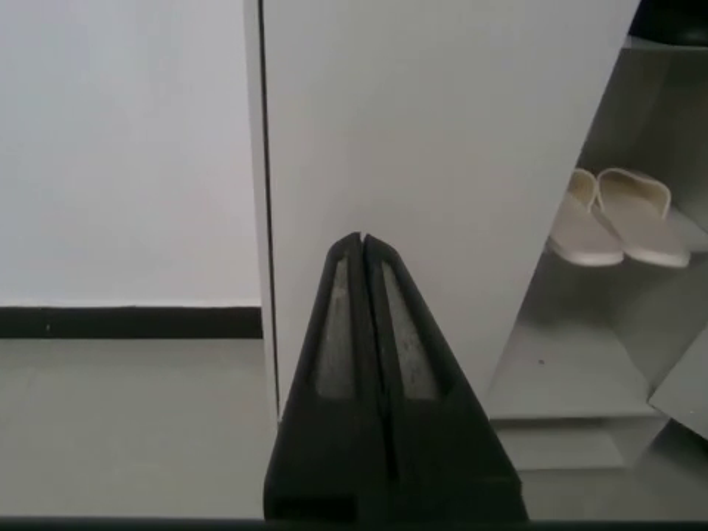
[request] Let me know the depth of the closed door @ (444,148).
[reply] Looks like 13.0 inches.
[request] Looking at this photo, what's the depth of the white slippers @ (620,219)?
[reply] Roughly 19.7 inches.
[request] distance from pixel (440,47) to pixel (695,226)?
[reply] ~15.8 inches
[request] I'd like the distance from the camera to pixel (314,213).
[reply] Roughly 13.6 inches.
[request] Which is at a greater distance from the camera, pixel (562,232) or pixel (547,46)?
[reply] Pixel (562,232) sits farther back.
[request] Work out how far pixel (695,226) is from the camera's viewpoint.
[reply] Maybe 20.9 inches.
